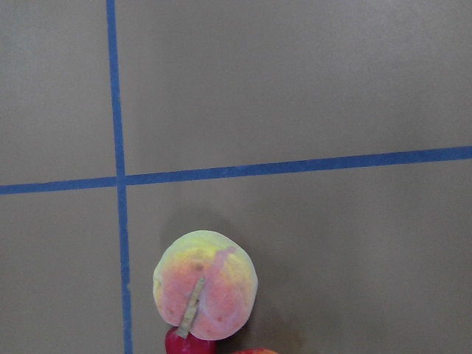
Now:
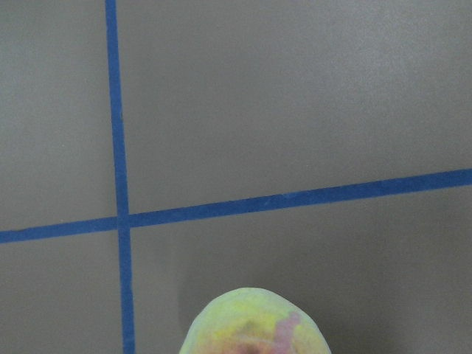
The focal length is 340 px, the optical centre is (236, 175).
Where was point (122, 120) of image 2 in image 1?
[120, 102]
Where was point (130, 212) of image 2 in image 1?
[126, 174]
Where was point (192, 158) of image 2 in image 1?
[172, 135]
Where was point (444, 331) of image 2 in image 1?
[337, 266]
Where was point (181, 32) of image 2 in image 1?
[166, 33]
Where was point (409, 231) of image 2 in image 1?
[322, 197]
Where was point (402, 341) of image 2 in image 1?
[309, 271]
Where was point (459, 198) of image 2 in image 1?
[358, 175]
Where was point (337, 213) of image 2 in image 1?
[273, 182]
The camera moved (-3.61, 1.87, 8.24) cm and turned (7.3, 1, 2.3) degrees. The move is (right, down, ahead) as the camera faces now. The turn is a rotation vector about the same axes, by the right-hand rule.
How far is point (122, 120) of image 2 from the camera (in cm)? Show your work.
Match in image 1: (120, 102)
Lens distortion: small
Without the rotation = (120, 102) rotated by (-7.3, -1, -2.3) degrees = (114, 151)
Disparity in y = 151 - 120 = 31 px
Pixels from centre = 151 - 175 = -24 px
Depth = (focal length * move down - pixels from centre * move ahead) / disparity = (340 * 1.87 - (-24) * 8.24) / 31 = (635.8 - (-197.76)) / 31 = 833.56 / 31 = 26.9 cm
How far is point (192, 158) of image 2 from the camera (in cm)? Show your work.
Match in image 1: (172, 135)
Lens distortion: small
Without the rotation = (172, 135) rotated by (-7.3, -1, -2.3) degrees = (166, 181)
Disparity in x = 166 - 192 = -26 px
Pixels from centre = 166 - 236 = -70 px
Depth = (focal length * move right - pixels from centre * move ahead) / disparity = (340 * (-3.61) - (-70) * 8.24) / (-26) = (-1227.4 - (-576.8)) / (-26) = -650.6 / (-26) = 25.0 cm
